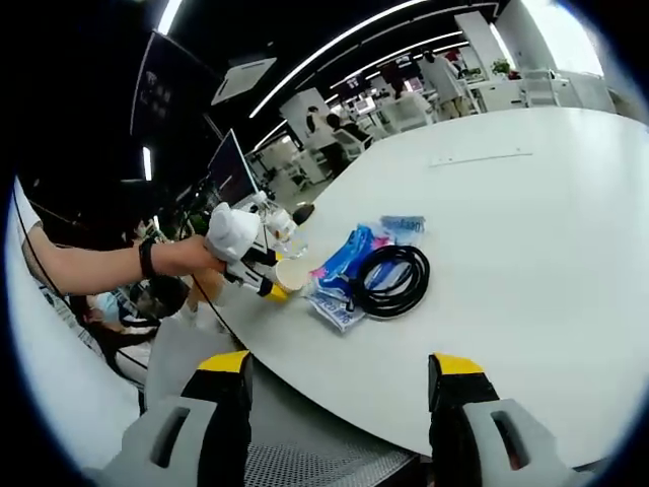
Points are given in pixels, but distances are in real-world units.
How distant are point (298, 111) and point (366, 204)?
14.926 feet

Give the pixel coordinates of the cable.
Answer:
[390, 278]

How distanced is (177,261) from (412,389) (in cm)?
34.5

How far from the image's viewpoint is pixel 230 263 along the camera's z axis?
29.9cm

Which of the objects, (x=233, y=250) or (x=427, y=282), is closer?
(x=427, y=282)

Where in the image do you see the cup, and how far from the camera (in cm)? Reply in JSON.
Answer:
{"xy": [293, 274], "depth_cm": 39.4}

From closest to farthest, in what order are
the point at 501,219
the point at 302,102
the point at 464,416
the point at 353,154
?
1. the point at 464,416
2. the point at 501,219
3. the point at 353,154
4. the point at 302,102

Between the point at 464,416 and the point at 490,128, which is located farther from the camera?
the point at 490,128

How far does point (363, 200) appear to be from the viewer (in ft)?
1.833

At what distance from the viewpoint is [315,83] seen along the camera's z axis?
3.433 metres

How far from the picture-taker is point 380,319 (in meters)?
0.257

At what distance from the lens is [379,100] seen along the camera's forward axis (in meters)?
2.938

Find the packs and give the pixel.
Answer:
(346, 259)

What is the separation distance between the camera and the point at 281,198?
4528 mm

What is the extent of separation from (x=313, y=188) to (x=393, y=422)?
14.116ft

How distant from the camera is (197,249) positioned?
27.3 cm

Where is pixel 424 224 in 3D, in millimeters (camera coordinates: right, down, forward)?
(153, -51, 345)

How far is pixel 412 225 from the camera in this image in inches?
12.86

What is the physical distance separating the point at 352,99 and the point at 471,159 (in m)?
3.607

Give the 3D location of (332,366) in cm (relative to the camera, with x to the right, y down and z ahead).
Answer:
(-0.4, 13.8, 23.8)
